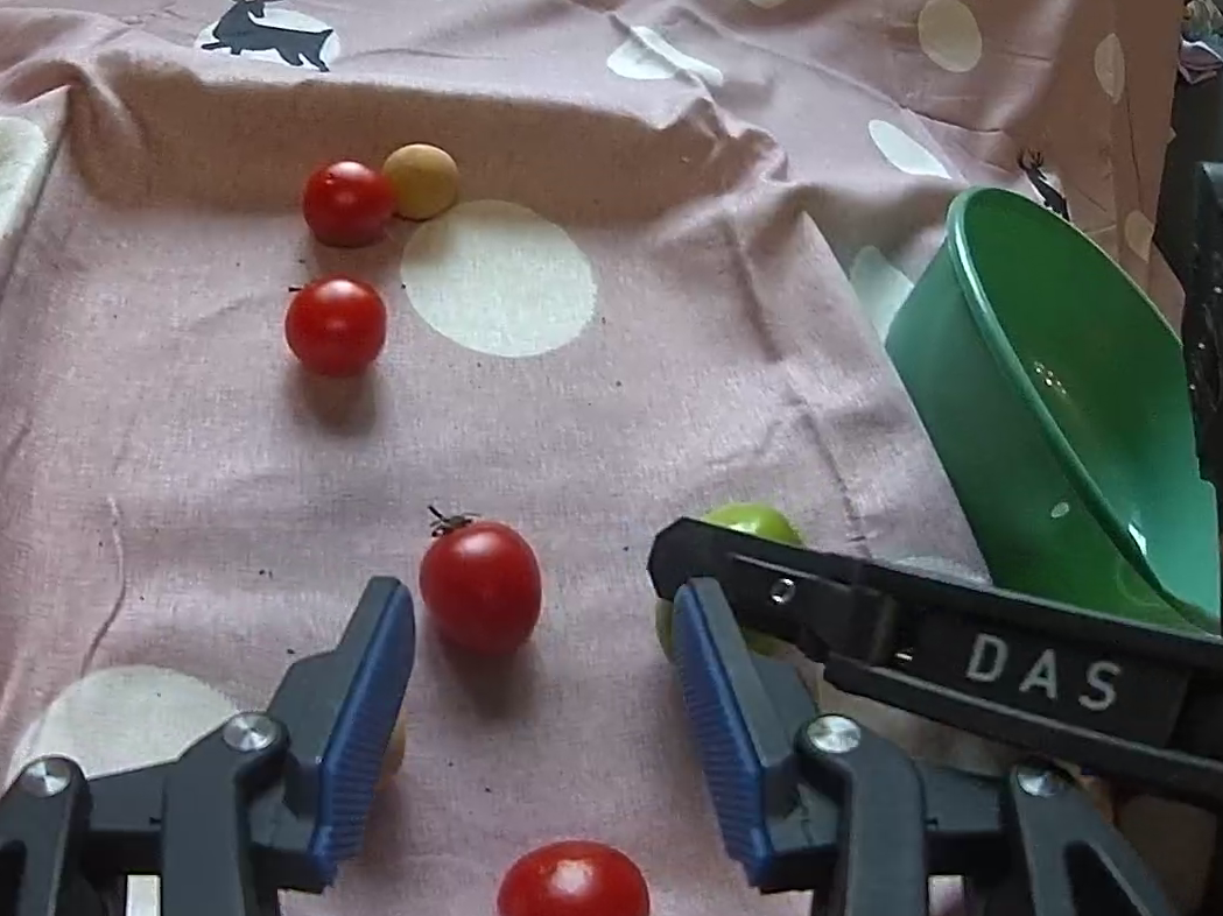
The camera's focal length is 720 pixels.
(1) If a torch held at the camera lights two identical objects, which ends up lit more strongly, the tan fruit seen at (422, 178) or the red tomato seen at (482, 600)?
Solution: The red tomato.
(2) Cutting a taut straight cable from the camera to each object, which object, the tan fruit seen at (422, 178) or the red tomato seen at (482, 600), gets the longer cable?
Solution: The tan fruit.
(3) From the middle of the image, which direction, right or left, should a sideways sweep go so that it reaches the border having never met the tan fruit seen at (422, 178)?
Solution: Right.
